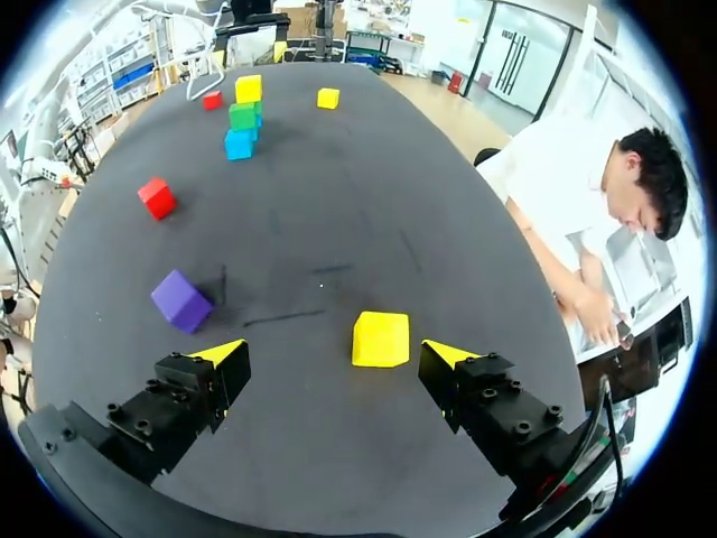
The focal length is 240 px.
[request] how far is it the surface at (415, 183) to the surface at (360, 421)
Answer in centimetres. Leave out the unit.
[reply] 24.7
[request] Looking at this photo, what's the depth of the surface at (360, 421), in centimetres? Leave out the unit.
[reply] 12.8
[request] I'd like to know which is nearer the camera: the surface at (468, 85) or the surface at (455, 110).
[reply] surface at (455, 110)
[request] How far off is the surface at (283, 309) from whoever took this picture, in centimetres? Leave out the unit.
[reply] 16.5
